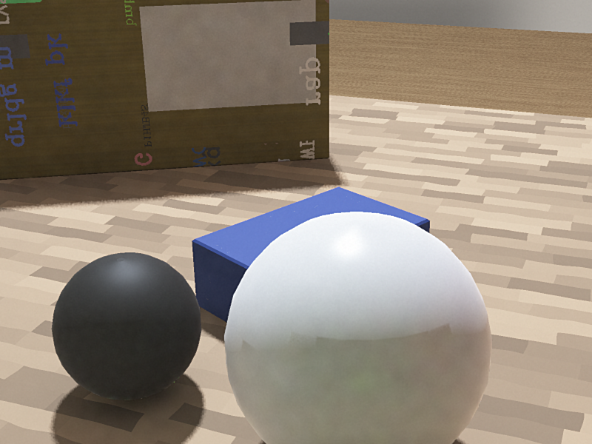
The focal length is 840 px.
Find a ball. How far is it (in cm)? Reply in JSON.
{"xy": [357, 336], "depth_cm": 18.1}
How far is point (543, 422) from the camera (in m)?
0.237
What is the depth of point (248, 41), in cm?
41.2
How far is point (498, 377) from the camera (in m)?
0.257
